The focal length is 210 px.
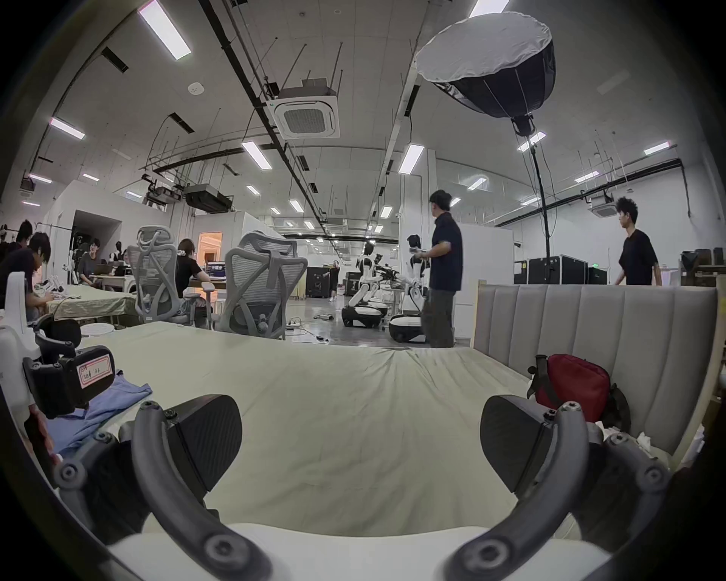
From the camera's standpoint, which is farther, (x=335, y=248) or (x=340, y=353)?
(x=335, y=248)

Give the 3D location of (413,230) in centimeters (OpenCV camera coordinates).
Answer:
(140.4, -170.3, 582.3)

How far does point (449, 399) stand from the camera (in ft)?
1.745

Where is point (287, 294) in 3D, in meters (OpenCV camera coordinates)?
(-0.479, 0.022, 1.300)

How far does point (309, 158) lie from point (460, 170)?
4984mm

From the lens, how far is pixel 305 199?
6965 mm

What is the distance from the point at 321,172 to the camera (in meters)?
6.540

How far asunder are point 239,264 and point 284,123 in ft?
9.532

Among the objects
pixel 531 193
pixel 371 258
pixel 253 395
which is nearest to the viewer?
pixel 253 395

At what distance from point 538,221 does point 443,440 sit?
25.966 feet

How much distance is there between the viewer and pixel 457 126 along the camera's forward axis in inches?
160.26

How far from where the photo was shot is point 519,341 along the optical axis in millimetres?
680

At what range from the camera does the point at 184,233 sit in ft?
17.780

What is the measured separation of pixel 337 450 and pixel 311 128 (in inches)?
149.91

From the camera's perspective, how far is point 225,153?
11.771ft

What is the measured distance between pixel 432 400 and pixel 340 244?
301.14 inches

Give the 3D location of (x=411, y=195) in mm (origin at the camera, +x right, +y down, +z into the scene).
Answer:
(1401, -2773, 5766)

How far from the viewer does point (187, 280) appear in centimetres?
147.7

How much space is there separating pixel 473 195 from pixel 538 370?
7.772 meters

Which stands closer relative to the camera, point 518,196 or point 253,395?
point 253,395

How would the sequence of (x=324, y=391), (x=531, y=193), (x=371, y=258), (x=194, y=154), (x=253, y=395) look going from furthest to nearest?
1. (x=531, y=193)
2. (x=194, y=154)
3. (x=371, y=258)
4. (x=324, y=391)
5. (x=253, y=395)

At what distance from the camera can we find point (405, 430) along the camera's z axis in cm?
40.4

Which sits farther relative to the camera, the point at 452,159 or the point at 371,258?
the point at 452,159
